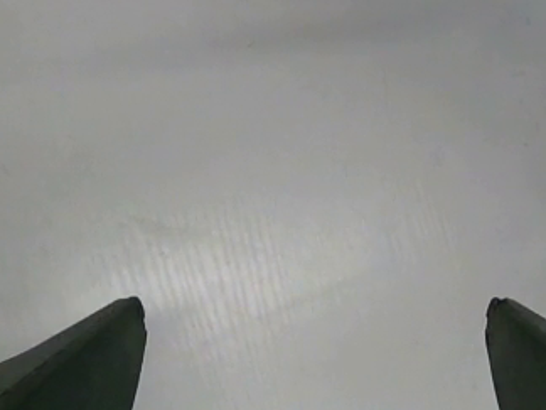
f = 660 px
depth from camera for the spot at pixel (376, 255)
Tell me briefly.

About 34.7 cm.

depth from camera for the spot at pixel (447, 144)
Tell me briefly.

About 37.4 cm.

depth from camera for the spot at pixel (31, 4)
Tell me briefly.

About 30.5 cm.

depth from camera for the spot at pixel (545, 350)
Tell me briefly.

About 10.9 cm.

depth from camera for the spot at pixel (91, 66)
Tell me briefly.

About 31.0 cm.

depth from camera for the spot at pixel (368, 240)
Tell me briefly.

About 34.7 cm.

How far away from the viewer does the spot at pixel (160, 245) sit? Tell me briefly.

About 30.8 cm.

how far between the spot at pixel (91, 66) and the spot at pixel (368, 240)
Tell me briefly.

Looks like 15.8 cm.

